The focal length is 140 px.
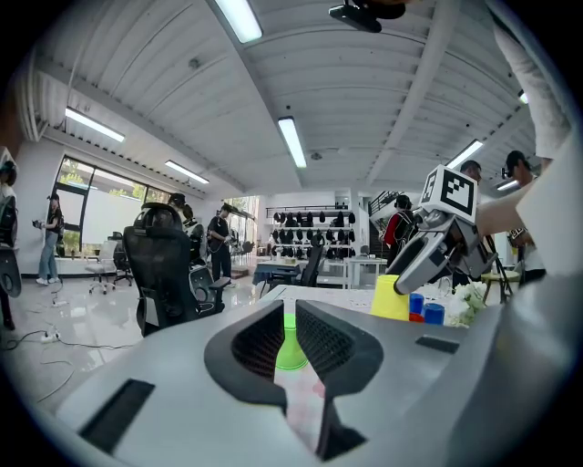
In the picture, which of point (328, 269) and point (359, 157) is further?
point (328, 269)

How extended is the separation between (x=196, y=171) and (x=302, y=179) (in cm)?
296.3

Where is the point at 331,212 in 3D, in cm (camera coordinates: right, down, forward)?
(99.5, -51.2, 324.2)

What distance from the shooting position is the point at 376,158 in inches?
98.91

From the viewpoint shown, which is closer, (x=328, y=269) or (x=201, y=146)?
(x=201, y=146)

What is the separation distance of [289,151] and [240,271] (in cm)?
346.9

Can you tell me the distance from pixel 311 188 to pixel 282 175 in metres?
0.93

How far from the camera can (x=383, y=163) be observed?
241.7 cm

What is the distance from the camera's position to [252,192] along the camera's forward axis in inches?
169.46

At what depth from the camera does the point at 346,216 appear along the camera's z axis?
10.436 feet

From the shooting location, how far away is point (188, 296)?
59.3 centimetres

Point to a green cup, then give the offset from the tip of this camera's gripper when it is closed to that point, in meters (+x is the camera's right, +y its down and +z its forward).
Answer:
(290, 347), offset (-0.008, 0.124, 0.069)

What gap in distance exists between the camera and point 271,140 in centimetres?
221.7

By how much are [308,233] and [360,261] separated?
133.0cm

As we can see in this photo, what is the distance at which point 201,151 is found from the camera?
238.0 cm

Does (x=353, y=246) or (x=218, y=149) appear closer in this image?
(x=218, y=149)

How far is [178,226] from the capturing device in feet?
1.94

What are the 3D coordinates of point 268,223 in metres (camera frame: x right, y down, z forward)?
(-0.821, -0.420, 5.155)

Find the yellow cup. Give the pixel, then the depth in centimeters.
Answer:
(392,298), 15.9 centimeters
